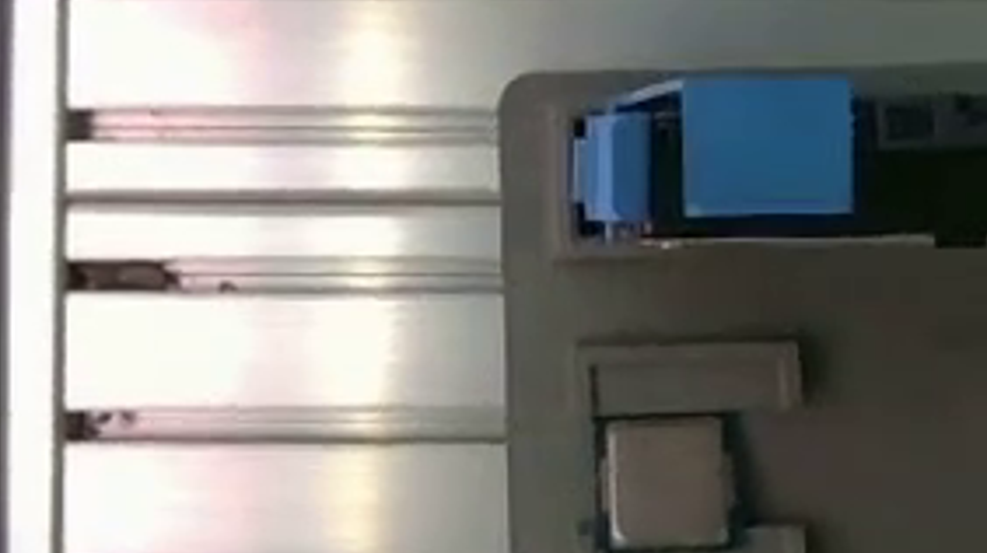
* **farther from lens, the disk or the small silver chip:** the small silver chip
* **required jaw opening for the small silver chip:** 0.03 m
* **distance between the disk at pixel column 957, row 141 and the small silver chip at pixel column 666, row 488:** 0.17 m
